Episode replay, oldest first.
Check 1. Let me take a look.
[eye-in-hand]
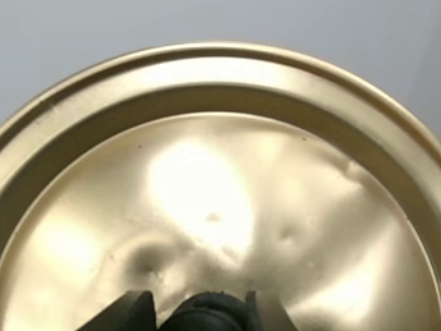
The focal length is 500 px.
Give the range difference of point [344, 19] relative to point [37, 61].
By about 90 mm.
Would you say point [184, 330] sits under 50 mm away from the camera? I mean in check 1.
nope
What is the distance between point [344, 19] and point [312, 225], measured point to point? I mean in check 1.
Approximately 345 mm.
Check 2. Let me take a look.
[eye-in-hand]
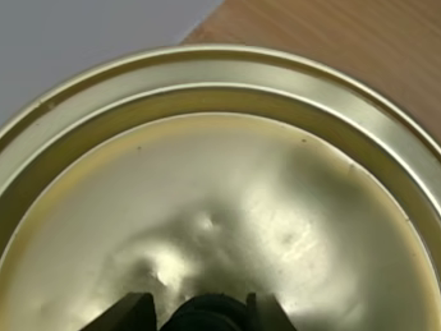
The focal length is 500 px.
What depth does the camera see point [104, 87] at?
That's 147 mm.
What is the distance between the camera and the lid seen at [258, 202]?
The camera is 147 mm from the lid seen at [258, 202].
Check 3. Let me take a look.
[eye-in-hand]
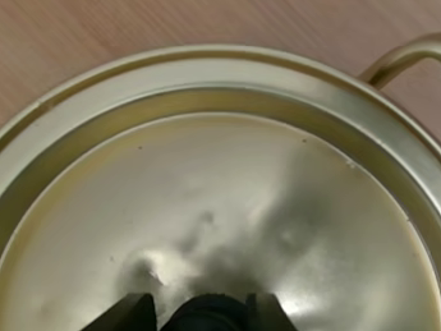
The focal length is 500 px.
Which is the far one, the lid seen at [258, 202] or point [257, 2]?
Point [257, 2], it's more distant.
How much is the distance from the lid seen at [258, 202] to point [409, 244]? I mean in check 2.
About 46 mm, straight-line.
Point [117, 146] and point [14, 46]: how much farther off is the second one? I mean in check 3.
89 mm behind.
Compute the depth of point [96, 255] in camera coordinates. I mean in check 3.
145 mm or so.
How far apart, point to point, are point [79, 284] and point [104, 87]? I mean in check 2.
It comes to 58 mm.
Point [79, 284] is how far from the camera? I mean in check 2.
Around 148 mm.
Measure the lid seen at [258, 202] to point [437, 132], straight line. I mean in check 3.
Around 119 mm, point to point.
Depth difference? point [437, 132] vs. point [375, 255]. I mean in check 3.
79 mm, approximately.
